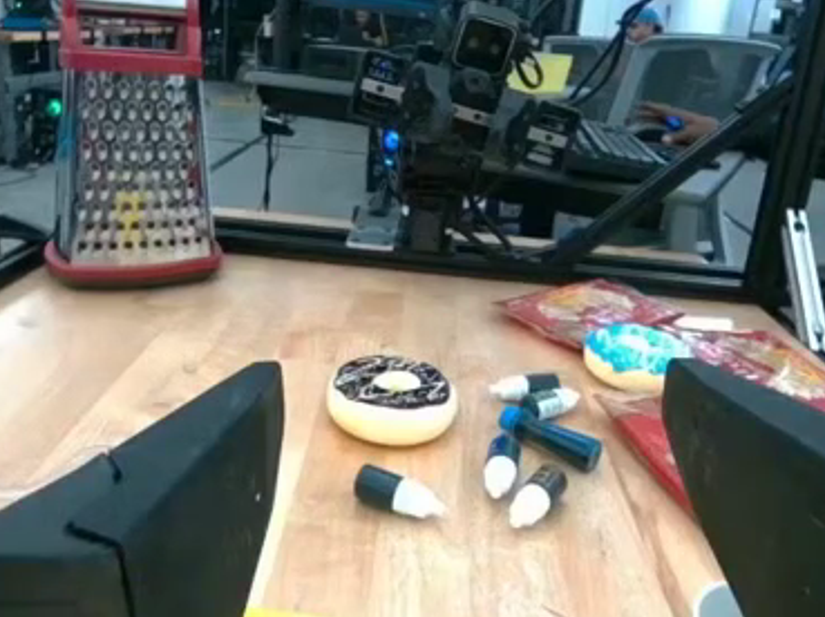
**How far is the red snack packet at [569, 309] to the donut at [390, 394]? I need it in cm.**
Approx. 26.9 cm

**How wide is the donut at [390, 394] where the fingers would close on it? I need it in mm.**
Approx. 79 mm

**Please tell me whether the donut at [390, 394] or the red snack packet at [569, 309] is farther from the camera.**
The red snack packet

